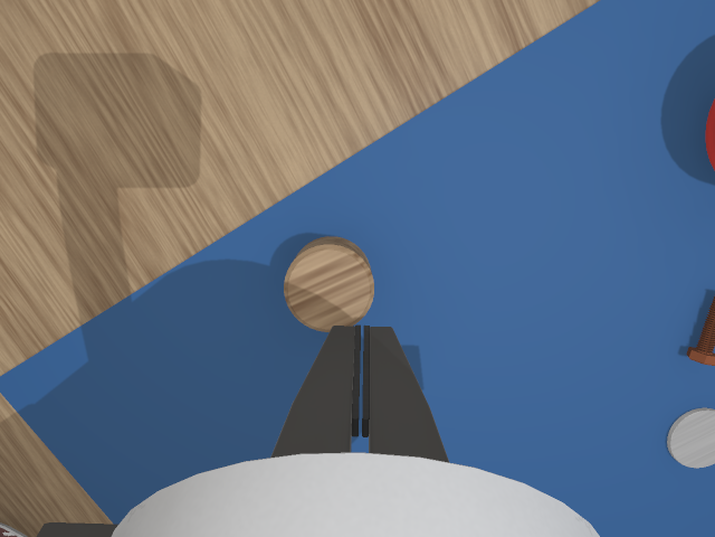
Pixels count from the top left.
Prompt: Does the direction the gripper faces take it within 48 millimeters of the bolt? True or false?
Response: False

Prompt: distance from camera to the surface at (299, 232)?
Response: 141 millimeters

Prompt: Am I, at my fingertips, closer than 40 millimeters to the cylinder at (329, 284)? True or false?
Response: True

Prompt: Say whether the arm needs to shift left or right to align with the coin.
Response: Right

Prompt: Left or right of the claw is the surface at (299, 232)?
Response: Left

Prompt: The surface at (599, 374), the surface at (11, 31): which is nearer to the fingertips?
Response: The surface at (599, 374)

Prompt: Along the tool's pointing axis, how far past the tip is the bolt?
Response: 20 millimeters

